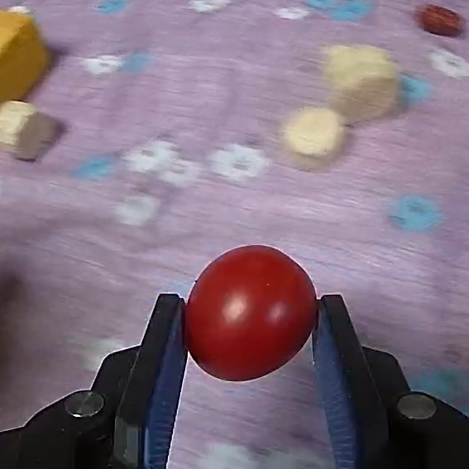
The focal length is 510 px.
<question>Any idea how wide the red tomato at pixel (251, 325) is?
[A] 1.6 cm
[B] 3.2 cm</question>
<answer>B</answer>
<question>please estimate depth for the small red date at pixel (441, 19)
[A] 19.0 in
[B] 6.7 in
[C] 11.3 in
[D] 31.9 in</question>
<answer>C</answer>
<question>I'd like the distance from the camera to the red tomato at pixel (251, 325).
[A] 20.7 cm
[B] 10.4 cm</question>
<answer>B</answer>
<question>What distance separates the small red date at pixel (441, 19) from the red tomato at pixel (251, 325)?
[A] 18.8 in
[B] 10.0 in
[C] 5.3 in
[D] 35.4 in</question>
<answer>B</answer>
